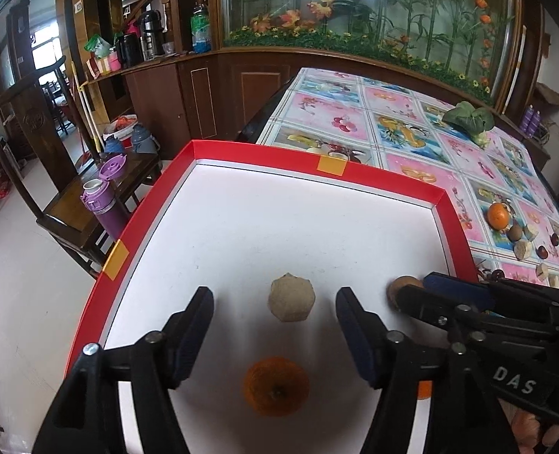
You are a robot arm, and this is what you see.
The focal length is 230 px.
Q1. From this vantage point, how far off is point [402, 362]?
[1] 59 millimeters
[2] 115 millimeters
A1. [1] 59 millimeters

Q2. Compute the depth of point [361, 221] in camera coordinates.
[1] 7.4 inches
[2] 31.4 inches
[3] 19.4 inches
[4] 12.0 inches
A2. [1] 7.4 inches

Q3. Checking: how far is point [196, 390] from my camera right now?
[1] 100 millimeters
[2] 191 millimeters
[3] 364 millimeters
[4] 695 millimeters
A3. [1] 100 millimeters

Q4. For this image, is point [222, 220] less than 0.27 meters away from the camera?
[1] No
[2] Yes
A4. [2] Yes

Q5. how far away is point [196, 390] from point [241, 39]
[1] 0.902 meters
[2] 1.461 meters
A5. [2] 1.461 meters

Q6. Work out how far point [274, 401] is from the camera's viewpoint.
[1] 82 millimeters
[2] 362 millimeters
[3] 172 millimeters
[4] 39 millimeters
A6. [1] 82 millimeters

